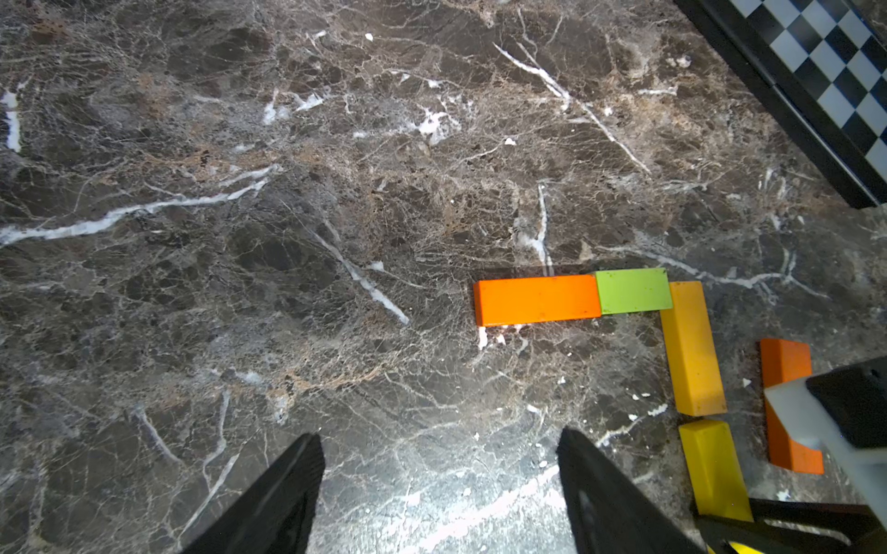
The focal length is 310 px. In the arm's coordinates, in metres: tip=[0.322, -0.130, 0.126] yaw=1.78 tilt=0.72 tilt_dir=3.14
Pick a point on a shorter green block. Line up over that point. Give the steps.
Shorter green block: pixel (629, 289)
Where the gripper would land: (405, 393)
Error right in the picture ≈ 0.161 m
Error up in the picture ≈ 0.066 m
Picture right, in the arm's axes = (cos(yaw), sin(yaw)) = (cos(1.78), sin(1.78)) = (-0.208, 0.978)
Picture up, in the arm's axes = (-sin(yaw), cos(yaw)) = (-0.978, -0.208)
Move = error right × picture right + error up × picture up = 0.161 × (-0.208, 0.978) + 0.066 × (-0.978, -0.208) = (-0.098, 0.144) m
New position = tip + move = (0.322, -0.130) + (-0.098, 0.144) = (0.224, 0.014) m
Length of the move = √((-0.098)² + 0.144²) = 0.174 m
Lined up already (within 0.02 m)? 0.174 ≥ 0.02, so no
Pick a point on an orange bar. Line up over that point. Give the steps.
Orange bar: pixel (537, 298)
Where the gripper would land: (405, 393)
Error right in the picture ≈ 0.088 m
Error up in the picture ≈ 0.058 m
Picture right, in the arm's axes = (cos(yaw), sin(yaw)) = (cos(1.78), sin(1.78)) = (-0.208, 0.978)
Picture up, in the arm's axes = (-sin(yaw), cos(yaw)) = (-0.978, -0.208)
Move = error right × picture right + error up × picture up = 0.088 × (-0.208, 0.978) + 0.058 × (-0.978, -0.208) = (-0.075, 0.074) m
New position = tip + move = (0.322, -0.130) + (-0.075, 0.074) = (0.247, -0.056) m
Length of the move = √((-0.075)² + 0.074²) = 0.105 m
Lined up already (within 0.02 m)? 0.105 ≥ 0.02, so no
